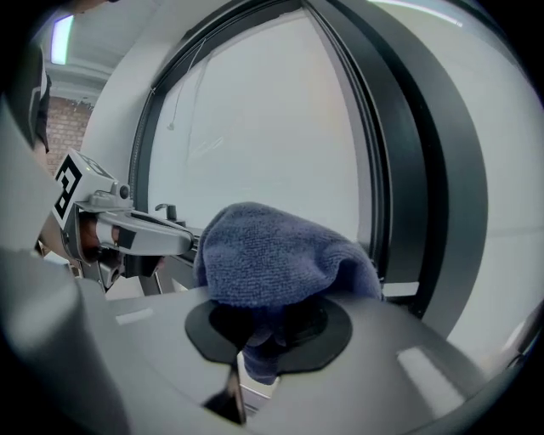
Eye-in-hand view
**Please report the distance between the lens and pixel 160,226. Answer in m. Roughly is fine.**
Around 0.11 m.

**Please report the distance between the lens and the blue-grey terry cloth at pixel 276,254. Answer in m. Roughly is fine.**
Around 0.06 m.

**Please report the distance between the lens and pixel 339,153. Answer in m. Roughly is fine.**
Around 0.16 m.

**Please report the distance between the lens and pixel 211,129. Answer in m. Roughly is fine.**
Around 0.26 m.

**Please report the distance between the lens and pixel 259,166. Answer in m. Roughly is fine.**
Around 0.21 m.

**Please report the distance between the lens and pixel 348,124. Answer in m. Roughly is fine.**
Around 0.15 m.

